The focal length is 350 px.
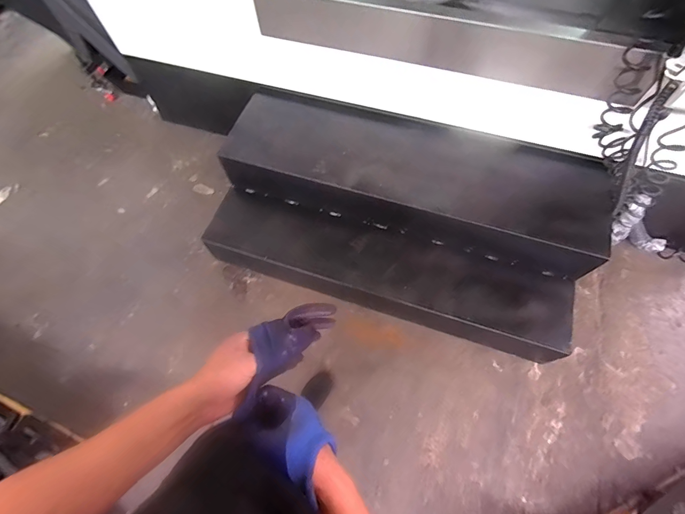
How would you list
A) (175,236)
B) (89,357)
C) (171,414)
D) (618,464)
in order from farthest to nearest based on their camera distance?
(175,236)
(89,357)
(618,464)
(171,414)

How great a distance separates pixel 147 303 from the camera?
5.375 ft

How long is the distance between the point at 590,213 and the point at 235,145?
4.658ft

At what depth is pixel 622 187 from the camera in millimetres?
1212

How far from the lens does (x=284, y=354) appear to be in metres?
0.47

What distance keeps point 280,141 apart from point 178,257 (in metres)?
0.79

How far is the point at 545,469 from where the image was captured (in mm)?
1254

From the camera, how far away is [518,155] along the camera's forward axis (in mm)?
1353

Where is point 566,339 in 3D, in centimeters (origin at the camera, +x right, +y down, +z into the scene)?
(81.9, 30.2, 126.8)

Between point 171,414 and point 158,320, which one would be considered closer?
point 171,414

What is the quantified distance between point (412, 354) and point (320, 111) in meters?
1.05

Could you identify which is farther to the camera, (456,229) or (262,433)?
(456,229)

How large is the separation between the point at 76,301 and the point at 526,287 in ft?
6.66

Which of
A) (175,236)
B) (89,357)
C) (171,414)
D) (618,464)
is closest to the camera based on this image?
(171,414)

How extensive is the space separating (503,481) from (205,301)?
56.02 inches

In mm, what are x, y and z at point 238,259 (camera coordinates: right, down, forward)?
(-497, 12, 1657)

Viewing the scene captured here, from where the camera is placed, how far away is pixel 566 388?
4.532 ft

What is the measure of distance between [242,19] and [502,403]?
2.10 m

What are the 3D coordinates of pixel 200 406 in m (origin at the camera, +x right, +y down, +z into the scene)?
(-0.164, 0.172, 0.399)

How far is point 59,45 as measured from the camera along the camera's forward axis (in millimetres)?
2096

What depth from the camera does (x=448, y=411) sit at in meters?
1.32

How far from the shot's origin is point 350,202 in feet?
4.95
